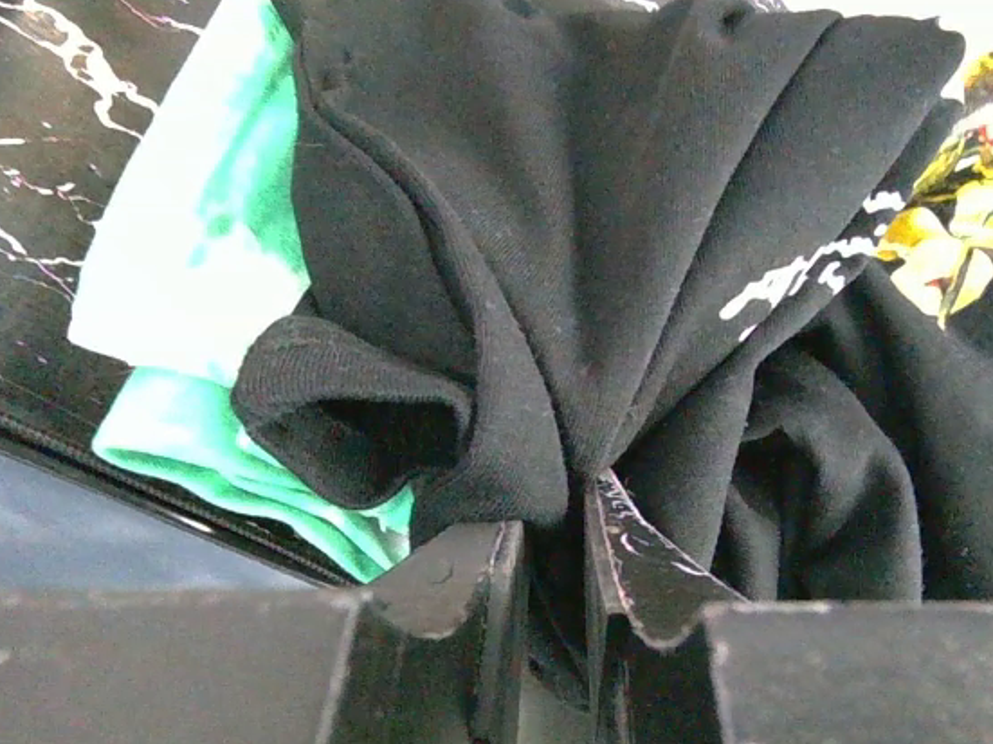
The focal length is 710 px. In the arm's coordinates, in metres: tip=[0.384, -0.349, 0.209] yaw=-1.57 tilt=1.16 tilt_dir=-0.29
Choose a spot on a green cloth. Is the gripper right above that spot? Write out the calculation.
Green cloth: at (200, 254)
Going straight down, the gripper lands at: (553, 477)
Offset right in the image ≈ -0.069 m
Offset up in the image ≈ 0.047 m
Image right, in the arm's axes = (cos(yaw), sin(yaw)) = (cos(-1.57), sin(-1.57)) = (0.001, -1.000)
Image up, in the arm's axes = (-sin(yaw), cos(yaw)) = (1.000, 0.001)
Move = offset right × image right + offset up × image up = -0.069 × (0.001, -1.000) + 0.047 × (1.000, 0.001) = (0.047, 0.069) m
Target = tip + move = (0.384, -0.349) + (0.047, 0.069) = (0.431, -0.280) m
Length of the move = √(0.047² + 0.069²) = 0.083 m
Lined up (within 0.02 m)? 0.083 ≥ 0.02, so no
